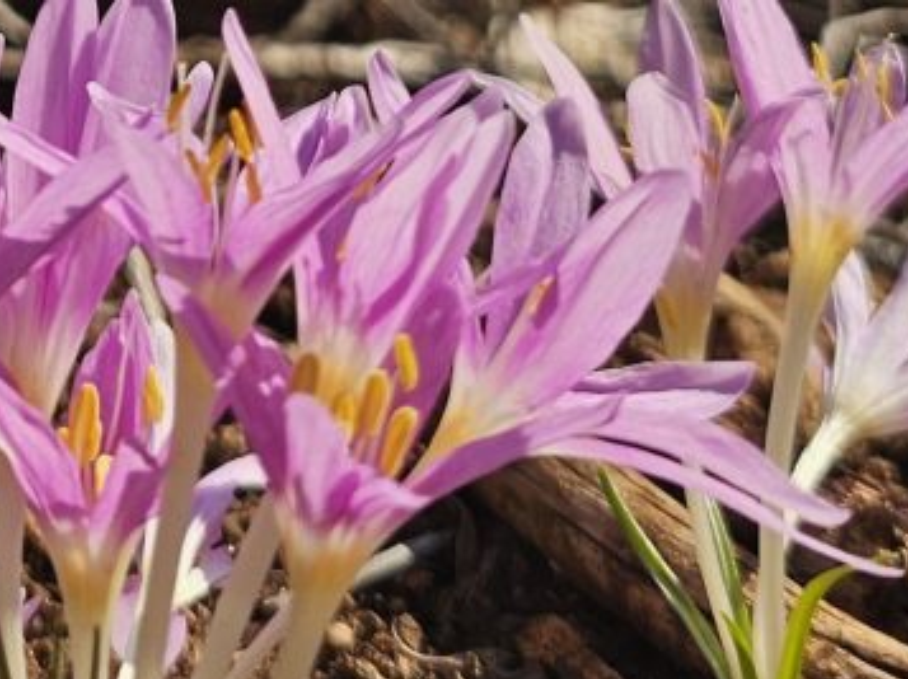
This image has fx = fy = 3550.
the white flower stem near (779, 448) to the purple flower near (502, 397) straight line - 83 millimeters
measured depth of the purple flower near (502, 397) - 291 millimeters
